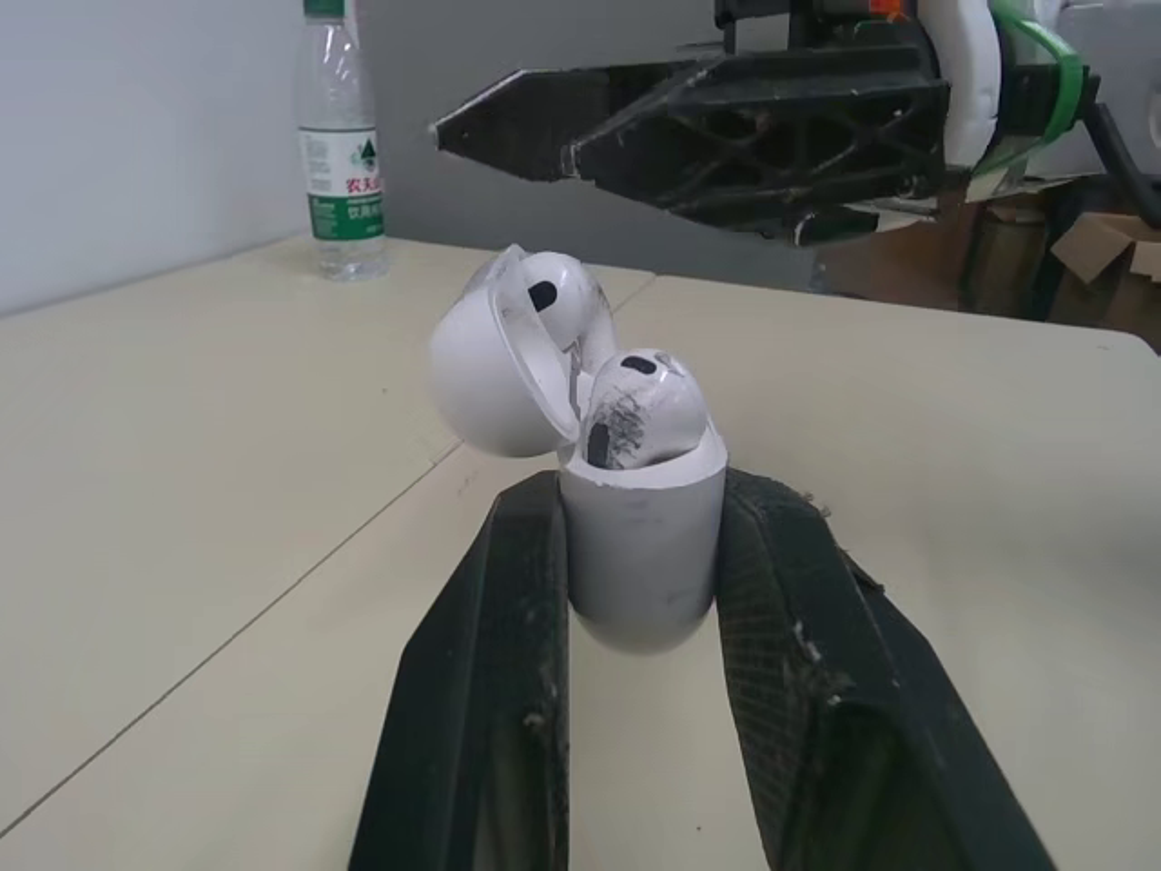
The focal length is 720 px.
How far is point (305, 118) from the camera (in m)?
0.59
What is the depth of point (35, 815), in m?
0.19
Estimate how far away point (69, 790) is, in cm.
19.9
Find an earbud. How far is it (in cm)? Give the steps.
Position in the image: (646, 418)
Endpoints: (590, 410), (706, 410)
Apparent size = 706 - 590 = 116 px
Actual size ~ 1.3 cm
Depth = focal length * actual size / apparent size = 720 * 1.3 / 116 = 8.1 cm
